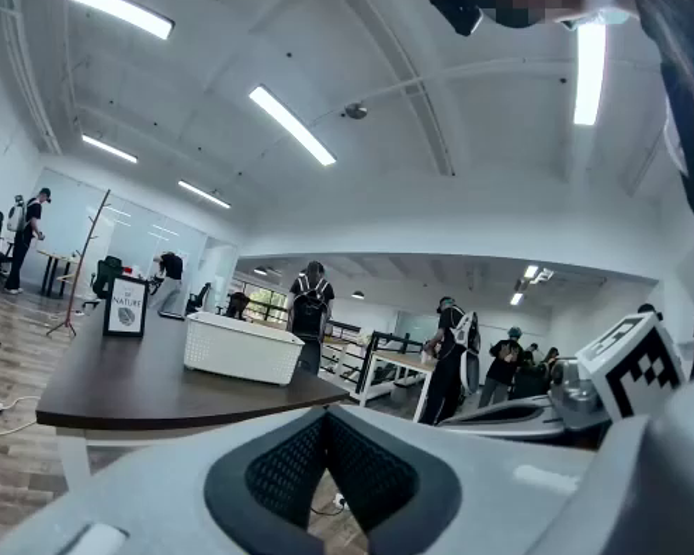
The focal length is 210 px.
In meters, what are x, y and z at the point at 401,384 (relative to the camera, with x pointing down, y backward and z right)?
(1.876, -3.460, 0.992)

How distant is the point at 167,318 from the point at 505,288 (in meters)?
6.263

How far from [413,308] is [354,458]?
16.395ft

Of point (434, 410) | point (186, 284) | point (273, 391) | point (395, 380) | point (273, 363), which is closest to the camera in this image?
point (273, 391)

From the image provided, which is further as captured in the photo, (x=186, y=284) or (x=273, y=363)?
(x=186, y=284)

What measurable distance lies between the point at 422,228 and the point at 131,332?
3248 millimetres

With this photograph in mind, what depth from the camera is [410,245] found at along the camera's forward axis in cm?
306.4

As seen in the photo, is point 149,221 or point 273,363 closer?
point 273,363

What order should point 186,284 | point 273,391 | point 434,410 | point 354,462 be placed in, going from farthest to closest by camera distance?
1. point 186,284
2. point 434,410
3. point 273,391
4. point 354,462

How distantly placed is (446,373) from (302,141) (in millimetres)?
3007

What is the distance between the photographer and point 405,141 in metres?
2.825

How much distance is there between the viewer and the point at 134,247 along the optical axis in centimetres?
338.6

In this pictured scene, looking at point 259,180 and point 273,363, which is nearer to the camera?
point 273,363

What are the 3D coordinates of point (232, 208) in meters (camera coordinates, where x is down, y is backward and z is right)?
(-1.960, -5.294, -3.092)

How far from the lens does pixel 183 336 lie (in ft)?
2.455

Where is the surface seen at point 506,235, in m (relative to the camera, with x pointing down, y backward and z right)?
(-0.570, -2.402, 2.018)

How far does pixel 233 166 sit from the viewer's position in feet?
13.255

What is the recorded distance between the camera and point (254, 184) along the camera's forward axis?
14.998 feet

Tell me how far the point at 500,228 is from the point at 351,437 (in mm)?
3187

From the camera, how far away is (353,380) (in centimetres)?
301.8

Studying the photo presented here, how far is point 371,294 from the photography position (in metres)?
5.396

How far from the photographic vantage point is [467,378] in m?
1.836

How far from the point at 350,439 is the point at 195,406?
1.394 ft
